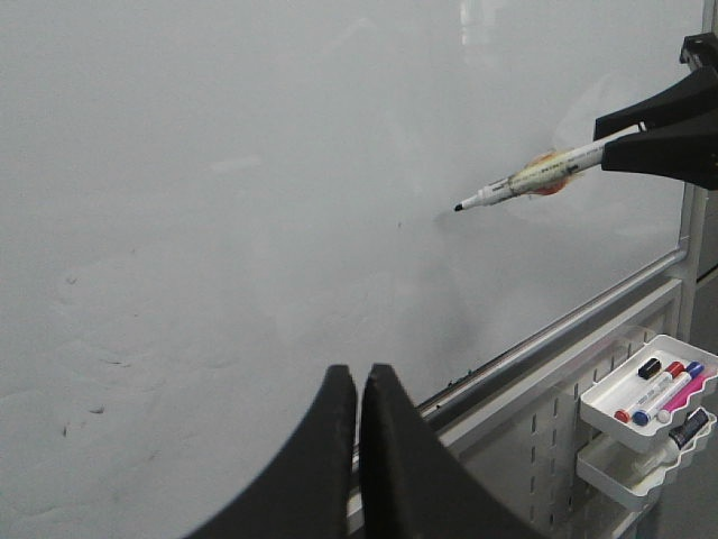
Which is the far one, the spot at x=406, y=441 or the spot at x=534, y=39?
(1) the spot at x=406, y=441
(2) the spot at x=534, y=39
2
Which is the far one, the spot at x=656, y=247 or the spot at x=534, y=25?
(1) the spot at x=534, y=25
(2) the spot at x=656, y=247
2
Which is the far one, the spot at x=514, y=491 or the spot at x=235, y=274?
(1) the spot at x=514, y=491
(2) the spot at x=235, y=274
1
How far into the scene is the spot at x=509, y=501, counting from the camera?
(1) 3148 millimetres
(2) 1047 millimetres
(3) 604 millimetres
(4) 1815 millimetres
3
